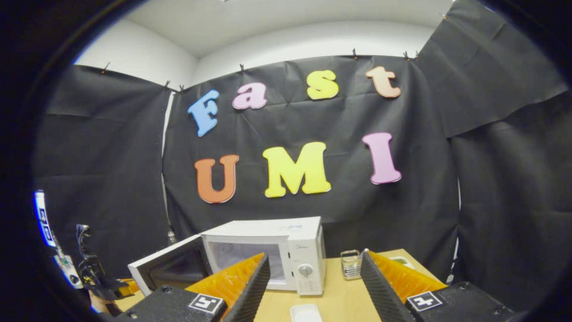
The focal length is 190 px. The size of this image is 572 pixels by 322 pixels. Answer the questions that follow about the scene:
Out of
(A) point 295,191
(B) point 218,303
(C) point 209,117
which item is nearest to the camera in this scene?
(B) point 218,303

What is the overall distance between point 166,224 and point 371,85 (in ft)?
5.051

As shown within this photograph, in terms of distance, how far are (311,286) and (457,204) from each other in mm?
881

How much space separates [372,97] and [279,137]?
607 mm

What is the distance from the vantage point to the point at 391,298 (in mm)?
59

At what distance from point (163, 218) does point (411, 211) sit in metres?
1.393

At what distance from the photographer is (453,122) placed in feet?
2.153

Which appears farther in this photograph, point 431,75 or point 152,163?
point 152,163

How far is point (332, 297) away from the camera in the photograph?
0.420 m

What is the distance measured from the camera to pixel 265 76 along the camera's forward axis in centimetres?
116.1

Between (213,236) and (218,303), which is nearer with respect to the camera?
(218,303)

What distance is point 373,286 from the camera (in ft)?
0.289

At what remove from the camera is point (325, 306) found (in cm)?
37.8

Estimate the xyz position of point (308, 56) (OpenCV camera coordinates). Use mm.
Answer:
(135, -887, 1182)

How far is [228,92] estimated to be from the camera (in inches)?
45.88

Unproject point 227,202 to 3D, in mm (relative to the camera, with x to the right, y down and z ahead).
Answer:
(-332, 254, 992)

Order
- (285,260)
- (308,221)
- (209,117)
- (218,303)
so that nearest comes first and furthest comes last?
(218,303)
(285,260)
(308,221)
(209,117)

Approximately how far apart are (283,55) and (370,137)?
38.58 inches

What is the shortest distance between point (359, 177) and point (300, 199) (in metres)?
0.335

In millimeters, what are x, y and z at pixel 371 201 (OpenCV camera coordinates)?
(425, 223, 845)

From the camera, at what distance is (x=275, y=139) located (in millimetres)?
1050

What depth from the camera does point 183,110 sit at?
3.674 ft

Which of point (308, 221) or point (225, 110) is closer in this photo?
point (308, 221)
